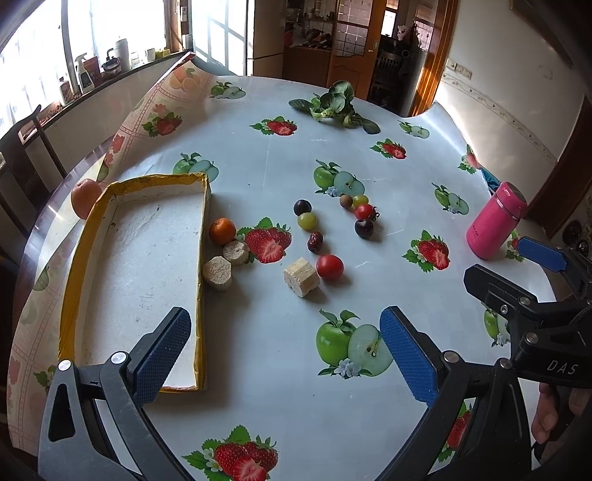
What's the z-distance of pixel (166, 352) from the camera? Pixel (166, 352) sits 0.080 m from the camera.
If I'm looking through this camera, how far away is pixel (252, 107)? Seen from the camera, pixel (252, 107) lies at a depth of 0.443 m.
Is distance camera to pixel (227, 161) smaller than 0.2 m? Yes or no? no
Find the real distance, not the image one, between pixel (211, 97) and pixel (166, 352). The real-world distance between pixel (211, 97) and pixel (166, 352) is approximately 0.555 m.
